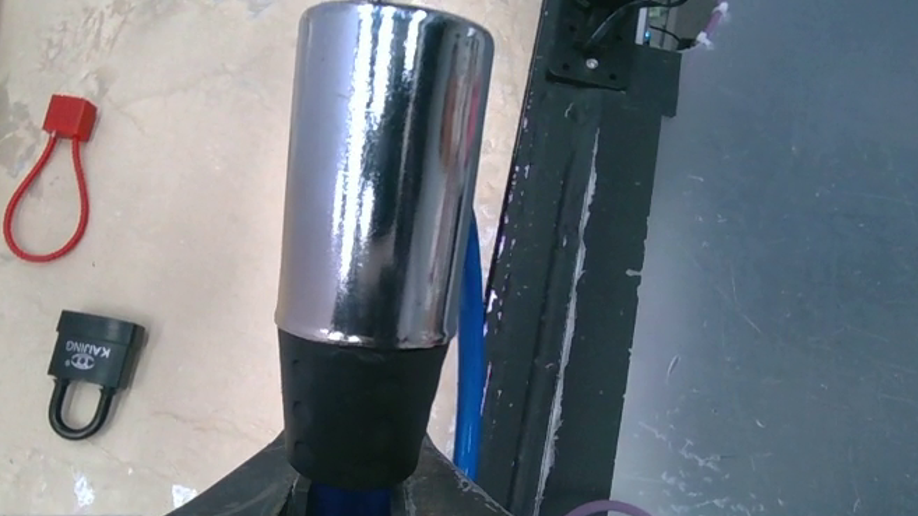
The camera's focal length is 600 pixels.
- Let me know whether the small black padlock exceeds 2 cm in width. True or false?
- true
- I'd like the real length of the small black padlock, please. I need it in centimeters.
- 8.6 cm.
